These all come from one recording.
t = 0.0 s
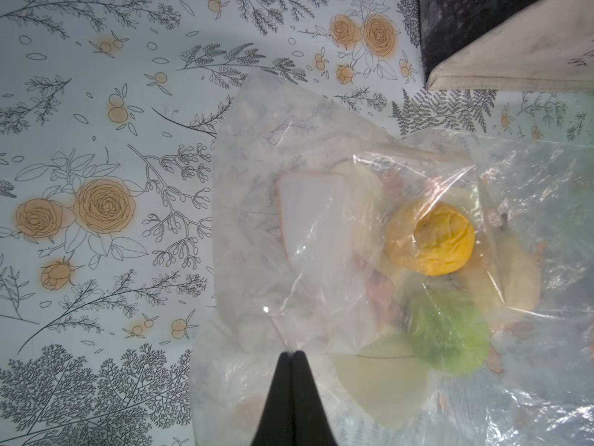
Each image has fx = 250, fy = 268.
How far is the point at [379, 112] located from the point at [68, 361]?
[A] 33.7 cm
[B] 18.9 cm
[A] 33.7 cm
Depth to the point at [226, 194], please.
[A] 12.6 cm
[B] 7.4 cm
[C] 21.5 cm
[C] 21.5 cm
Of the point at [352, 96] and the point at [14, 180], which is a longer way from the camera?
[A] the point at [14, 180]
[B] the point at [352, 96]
[B] the point at [352, 96]
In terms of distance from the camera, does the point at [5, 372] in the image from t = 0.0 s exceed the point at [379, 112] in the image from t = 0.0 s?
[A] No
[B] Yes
[A] No
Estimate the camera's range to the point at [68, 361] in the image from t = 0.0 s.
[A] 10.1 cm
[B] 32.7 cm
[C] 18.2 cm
[C] 18.2 cm
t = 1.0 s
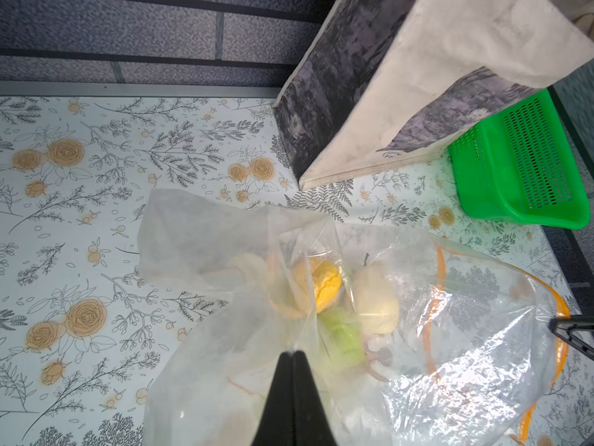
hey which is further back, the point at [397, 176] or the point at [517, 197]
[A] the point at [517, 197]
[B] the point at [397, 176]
[A] the point at [517, 197]
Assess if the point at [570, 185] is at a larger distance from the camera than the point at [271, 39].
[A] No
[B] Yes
[B] Yes
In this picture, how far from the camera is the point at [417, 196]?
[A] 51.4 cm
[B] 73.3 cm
[A] 51.4 cm
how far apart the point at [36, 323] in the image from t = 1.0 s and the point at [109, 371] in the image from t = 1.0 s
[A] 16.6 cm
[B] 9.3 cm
[B] 9.3 cm
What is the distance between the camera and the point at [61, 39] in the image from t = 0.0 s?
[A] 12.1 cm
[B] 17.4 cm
[B] 17.4 cm
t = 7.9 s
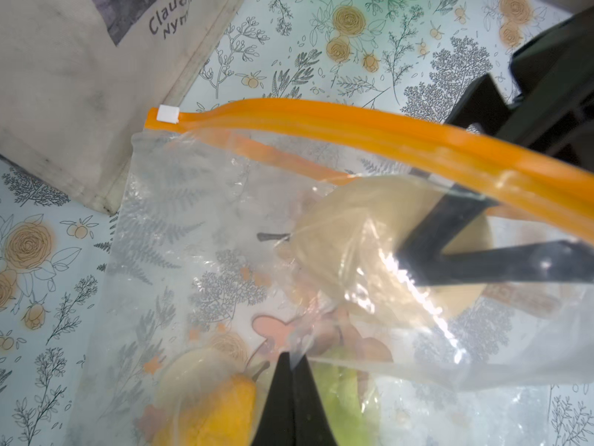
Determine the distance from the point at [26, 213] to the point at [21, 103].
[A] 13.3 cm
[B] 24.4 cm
[A] 13.3 cm
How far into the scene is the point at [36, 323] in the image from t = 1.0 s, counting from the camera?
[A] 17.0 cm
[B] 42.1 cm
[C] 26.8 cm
[C] 26.8 cm
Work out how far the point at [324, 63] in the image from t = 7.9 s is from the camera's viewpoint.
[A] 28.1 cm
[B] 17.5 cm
[A] 28.1 cm
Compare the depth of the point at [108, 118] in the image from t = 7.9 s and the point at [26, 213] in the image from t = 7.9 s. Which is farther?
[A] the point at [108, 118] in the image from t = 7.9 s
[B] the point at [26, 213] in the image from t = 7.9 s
[B] the point at [26, 213] in the image from t = 7.9 s
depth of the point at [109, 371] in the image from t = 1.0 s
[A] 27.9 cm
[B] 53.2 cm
[A] 27.9 cm
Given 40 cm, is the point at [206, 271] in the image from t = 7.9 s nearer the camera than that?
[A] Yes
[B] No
[A] Yes
